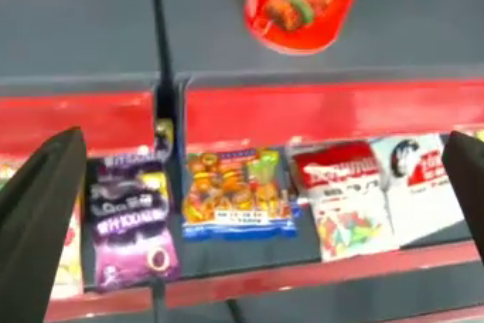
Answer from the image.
Width-wise, the purple packet seen at (128,230) comes in at 10.1 cm.
The orange packet seen at (234,193) has a depth from the camera of 66.2 cm.
From where the picture was taken, the purple packet seen at (128,230) is about 63.3 cm away.
